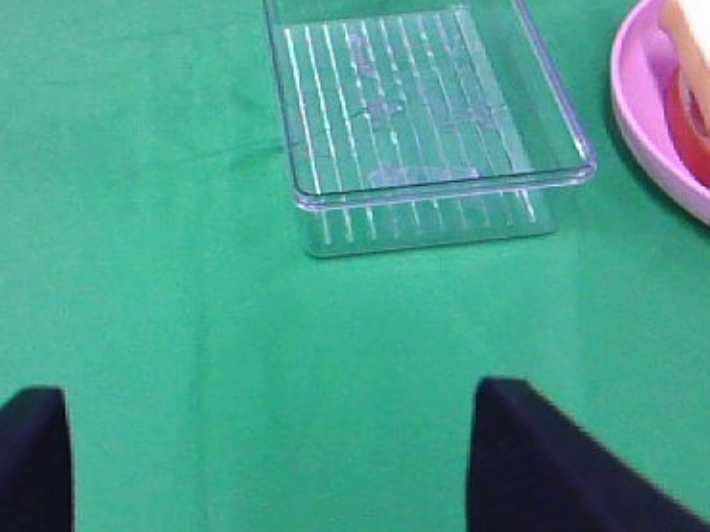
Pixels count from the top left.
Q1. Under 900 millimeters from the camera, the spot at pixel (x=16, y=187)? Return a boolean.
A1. true

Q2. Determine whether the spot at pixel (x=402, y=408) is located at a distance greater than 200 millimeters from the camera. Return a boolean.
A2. true

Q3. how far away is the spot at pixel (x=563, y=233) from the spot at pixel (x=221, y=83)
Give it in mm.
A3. 199 millimeters

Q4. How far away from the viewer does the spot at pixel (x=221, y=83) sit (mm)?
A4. 515 millimeters

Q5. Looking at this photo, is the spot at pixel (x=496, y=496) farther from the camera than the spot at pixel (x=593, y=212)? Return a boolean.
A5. false

